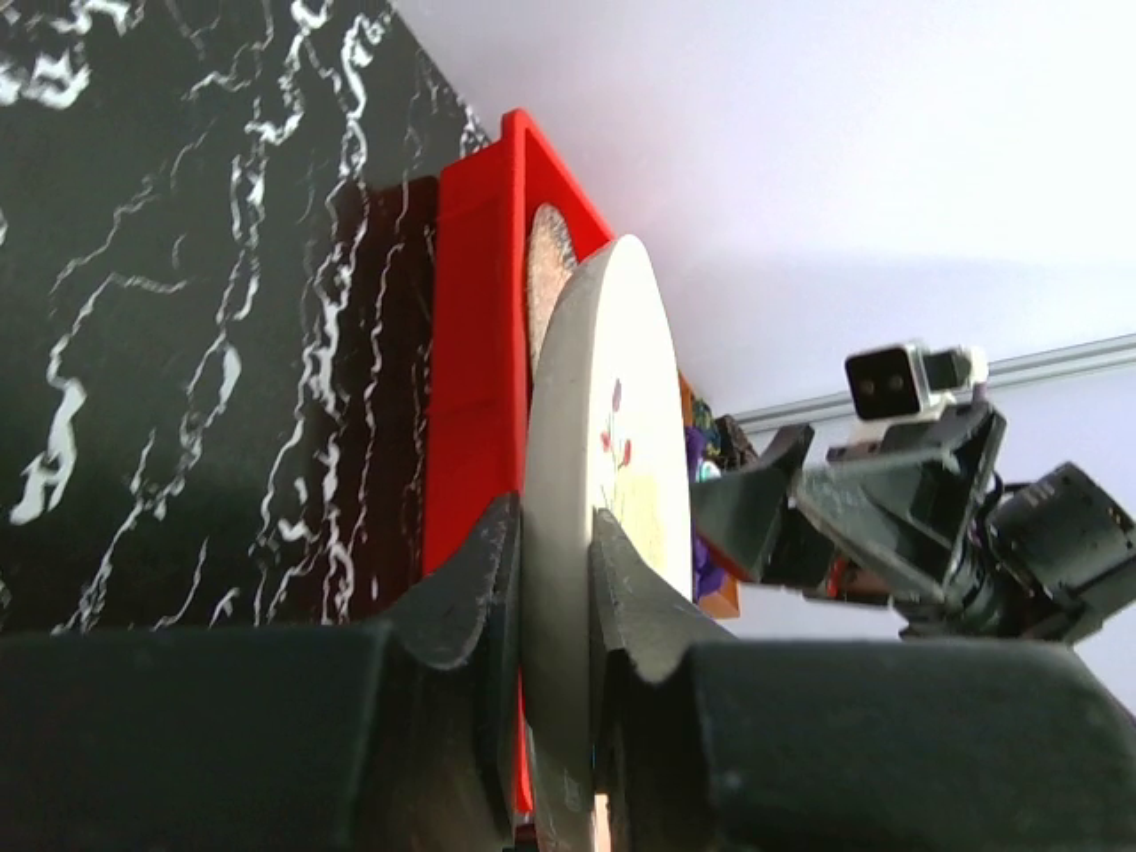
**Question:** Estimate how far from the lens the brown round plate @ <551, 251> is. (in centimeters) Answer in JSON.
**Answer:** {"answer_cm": 56.6}

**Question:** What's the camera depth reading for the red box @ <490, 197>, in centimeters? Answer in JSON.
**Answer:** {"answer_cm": 45.7}

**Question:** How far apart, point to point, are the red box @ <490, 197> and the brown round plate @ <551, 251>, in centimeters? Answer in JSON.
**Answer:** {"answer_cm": 11.5}

